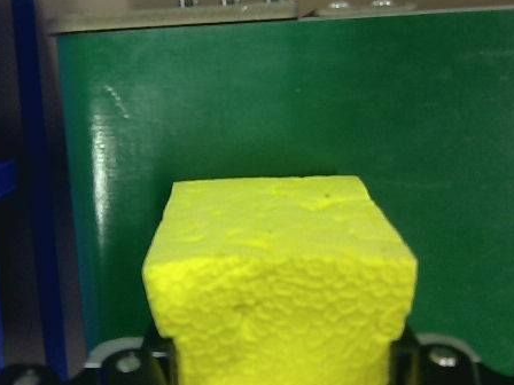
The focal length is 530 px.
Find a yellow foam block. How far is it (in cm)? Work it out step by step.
Position in the image: (279, 279)
Edges: (145, 284), (414, 284)
Size in the image = 414 − 145 = 269 px
Physical size ≈ 6.4 cm
Depth = focal length × physical size ÷ size in the image = 530 × 6.4 ÷ 269 = 12.6 cm
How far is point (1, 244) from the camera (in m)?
0.24
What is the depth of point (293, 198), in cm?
15.6
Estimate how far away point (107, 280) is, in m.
0.17
